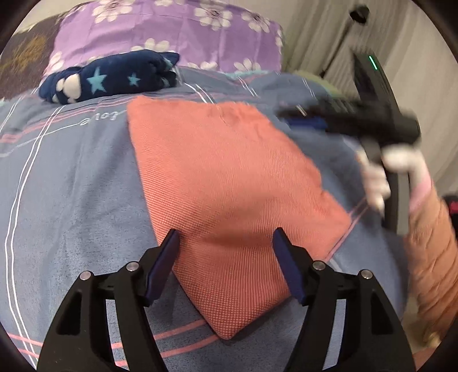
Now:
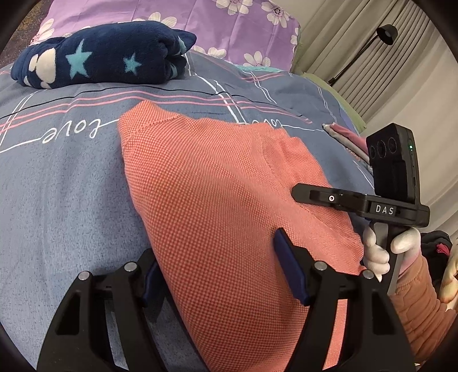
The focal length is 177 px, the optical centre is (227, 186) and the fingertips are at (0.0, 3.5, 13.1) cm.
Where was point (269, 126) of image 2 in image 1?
[234, 103]
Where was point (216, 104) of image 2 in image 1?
[193, 98]
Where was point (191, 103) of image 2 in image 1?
[176, 98]
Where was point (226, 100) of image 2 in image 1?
[201, 94]
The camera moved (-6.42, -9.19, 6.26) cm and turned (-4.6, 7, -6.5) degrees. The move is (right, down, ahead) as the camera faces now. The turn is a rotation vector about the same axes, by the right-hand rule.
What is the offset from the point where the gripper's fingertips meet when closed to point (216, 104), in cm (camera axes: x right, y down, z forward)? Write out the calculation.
Match in image 1: (193, 98)
Lens distortion: too large to triangulate
Depth by eye ≈ 21.5 cm
Right of the camera ≈ -1.4 cm
Down from the camera ≈ -10.7 cm
Offset = (right, down, depth) - fingertips = (-1.4, -10.7, 21.5) - (0.0, 3.5, 13.1) = (-1.4, -14.2, 8.4) cm
Between the fingers? no
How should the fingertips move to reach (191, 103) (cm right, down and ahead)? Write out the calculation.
Match in image 1: (176, 98)
Lens distortion: too large to triangulate
Depth by eye ≈ 19.5 cm
Right of the camera ≈ -4.3 cm
Down from the camera ≈ -10.0 cm
Offset = (right, down, depth) - fingertips = (-4.3, -10.0, 19.5) - (0.0, 3.5, 13.1) = (-4.3, -13.5, 6.4) cm
Between the fingers? no
